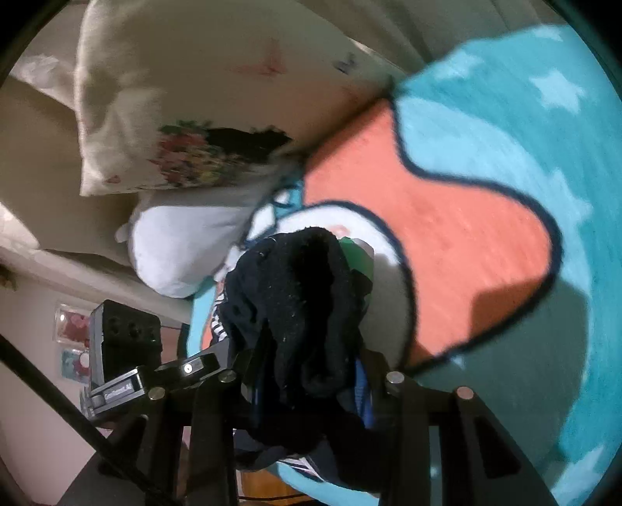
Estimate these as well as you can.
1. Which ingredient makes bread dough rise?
Yeast
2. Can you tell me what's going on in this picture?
A black gripper is at a bundle of dark fabric above a colorful blanket, with pillows lying nearby.
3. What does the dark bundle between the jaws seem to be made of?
Soft fabric
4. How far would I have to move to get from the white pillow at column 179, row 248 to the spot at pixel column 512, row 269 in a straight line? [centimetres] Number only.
41.3
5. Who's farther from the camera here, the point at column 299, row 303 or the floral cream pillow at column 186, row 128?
floral cream pillow
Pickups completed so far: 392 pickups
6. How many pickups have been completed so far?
392 pickups
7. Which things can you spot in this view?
A cream pillow with flowers, a white cushion, a blue blanket with stars, a bundle of black cloth and a black gripper.
